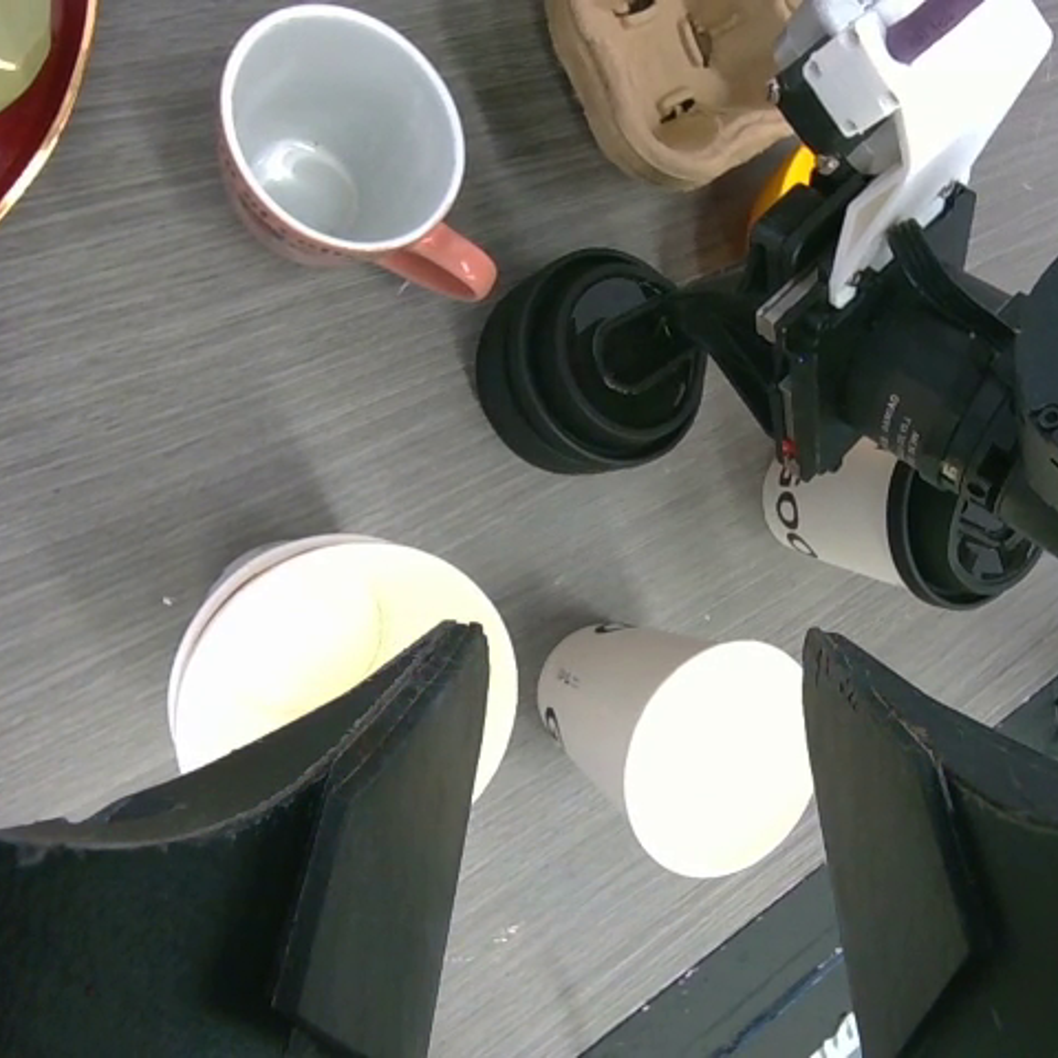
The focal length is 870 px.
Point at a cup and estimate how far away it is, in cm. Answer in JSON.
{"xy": [338, 120], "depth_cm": 30.1}
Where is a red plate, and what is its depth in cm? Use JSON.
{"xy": [1, 153], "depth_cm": 26.8}
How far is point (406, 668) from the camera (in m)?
0.116
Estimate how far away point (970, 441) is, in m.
0.235
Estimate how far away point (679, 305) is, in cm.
33.3
